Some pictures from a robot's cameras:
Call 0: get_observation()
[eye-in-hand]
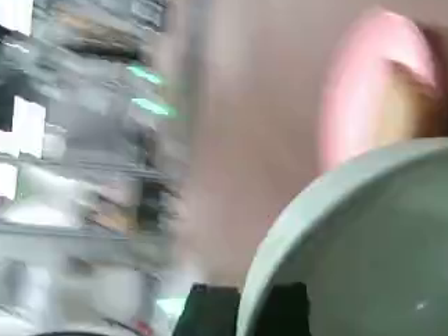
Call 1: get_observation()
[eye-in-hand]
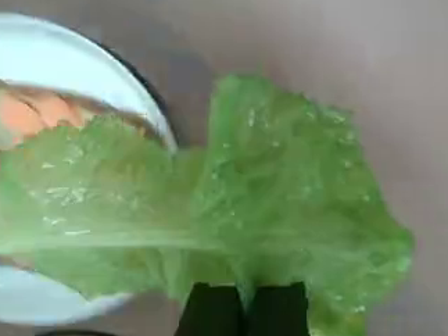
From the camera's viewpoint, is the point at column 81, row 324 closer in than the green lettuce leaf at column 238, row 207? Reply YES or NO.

NO

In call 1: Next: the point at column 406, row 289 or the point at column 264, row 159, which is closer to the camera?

The point at column 264, row 159

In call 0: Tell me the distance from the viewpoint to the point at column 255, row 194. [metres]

0.98 m

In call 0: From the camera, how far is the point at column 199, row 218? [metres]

1.61 m

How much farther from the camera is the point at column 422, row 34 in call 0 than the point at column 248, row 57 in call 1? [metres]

0.16 m

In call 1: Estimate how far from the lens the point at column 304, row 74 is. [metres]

0.31 m

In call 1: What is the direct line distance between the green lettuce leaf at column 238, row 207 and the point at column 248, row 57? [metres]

0.17 m

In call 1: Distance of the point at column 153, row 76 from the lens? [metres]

0.32 m

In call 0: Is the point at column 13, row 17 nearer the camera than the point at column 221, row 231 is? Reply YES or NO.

NO

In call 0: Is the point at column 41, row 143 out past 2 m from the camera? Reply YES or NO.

YES

